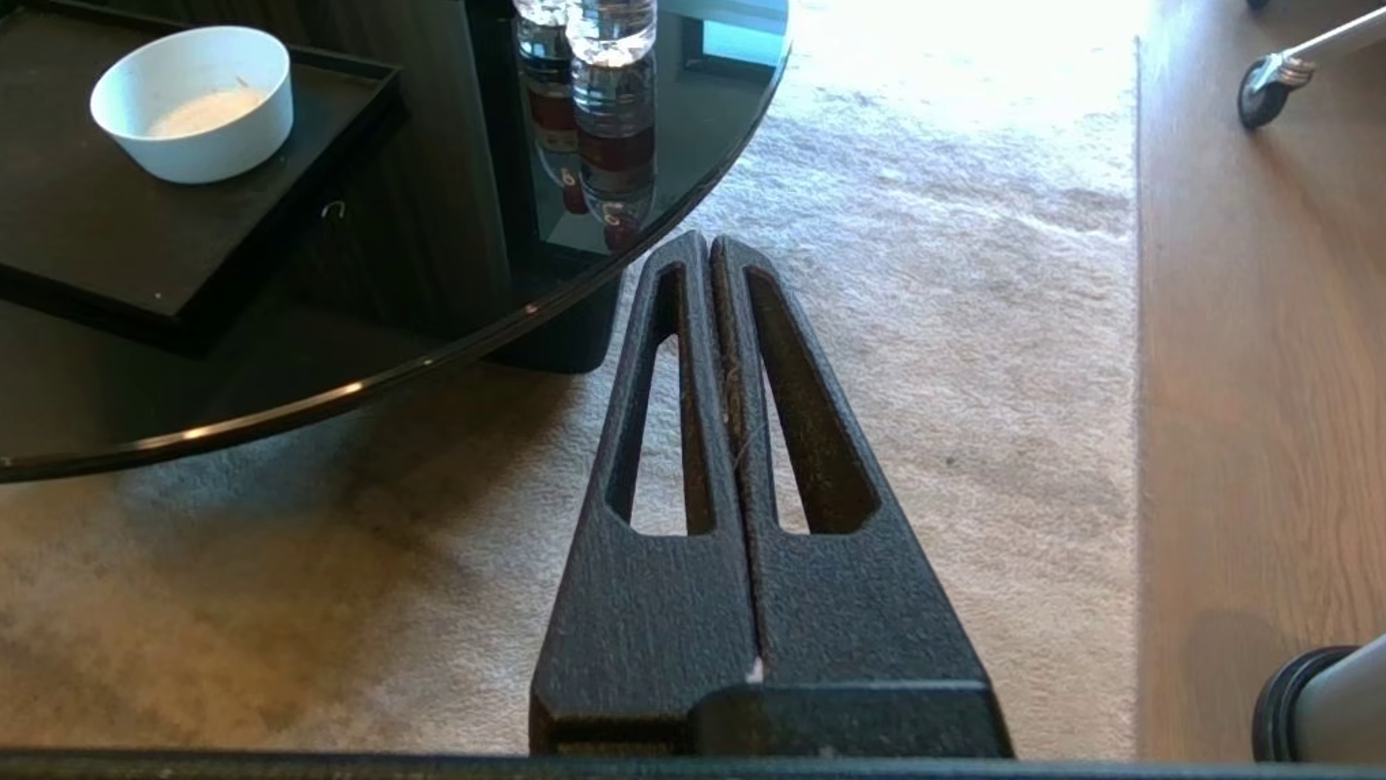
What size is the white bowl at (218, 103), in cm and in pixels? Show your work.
Actual span ≈ 12.2 cm
Edges: (92, 112), (290, 99)
Apparent span = √((290 - 92)² + (112 - 99)²) = 198 px
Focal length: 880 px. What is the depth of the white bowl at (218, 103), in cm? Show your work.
Depth = focal length × actual span / apparent span = 880 × 12.2 / 198 = 54.2 cm
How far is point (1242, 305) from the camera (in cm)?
105.6
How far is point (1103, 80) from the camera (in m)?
1.340
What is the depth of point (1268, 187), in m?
1.193
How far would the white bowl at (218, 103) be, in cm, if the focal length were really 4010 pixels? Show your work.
Depth = focal length × actual span / apparent span = 4010 × 12.2 / 198 = 247.1 cm
